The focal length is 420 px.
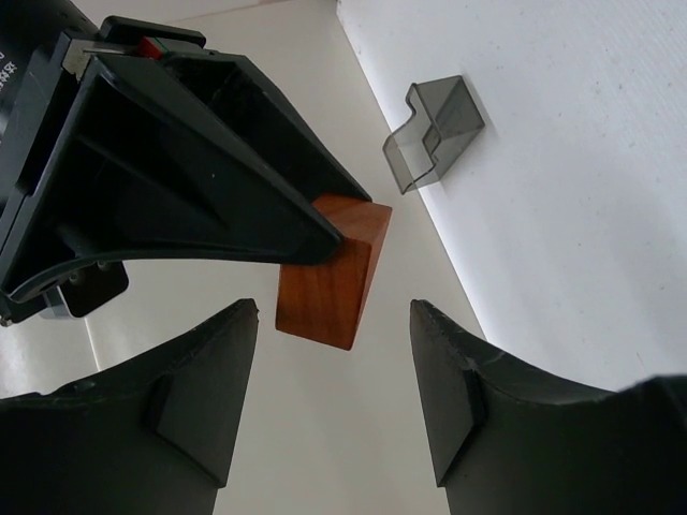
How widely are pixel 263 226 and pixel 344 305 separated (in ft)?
0.122

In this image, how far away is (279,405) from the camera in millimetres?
577

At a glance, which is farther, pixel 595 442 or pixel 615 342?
pixel 615 342

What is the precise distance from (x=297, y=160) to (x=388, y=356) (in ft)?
1.618

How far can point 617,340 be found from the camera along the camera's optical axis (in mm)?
401

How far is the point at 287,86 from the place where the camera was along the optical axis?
2.371 ft

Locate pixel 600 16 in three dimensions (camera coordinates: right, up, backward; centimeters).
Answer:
(19.2, 18.7, -31.4)

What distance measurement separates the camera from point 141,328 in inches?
22.72

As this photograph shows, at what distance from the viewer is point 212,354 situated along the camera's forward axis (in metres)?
0.103

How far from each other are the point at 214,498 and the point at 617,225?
1.248 ft

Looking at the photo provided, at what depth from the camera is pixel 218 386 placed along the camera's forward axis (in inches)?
4.25

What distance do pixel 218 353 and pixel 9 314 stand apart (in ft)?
0.510

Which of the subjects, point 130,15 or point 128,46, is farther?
point 130,15

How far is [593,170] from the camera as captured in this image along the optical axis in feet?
1.197

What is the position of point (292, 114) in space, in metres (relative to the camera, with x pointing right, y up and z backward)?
(-0.022, 0.061, -0.171)

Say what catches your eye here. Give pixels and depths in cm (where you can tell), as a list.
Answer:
- orange block (327, 275): 13.7 cm
- translucent dark grey plastic bin (436, 131)

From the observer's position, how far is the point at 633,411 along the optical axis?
0.038 metres
